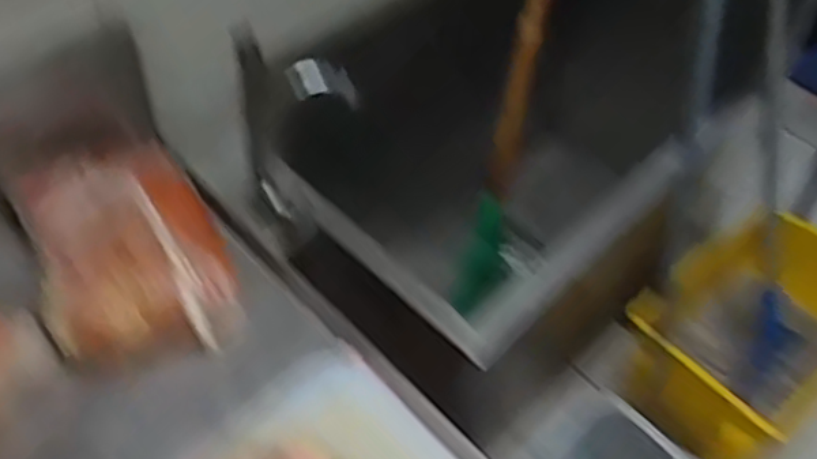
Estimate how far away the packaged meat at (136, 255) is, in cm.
72.1
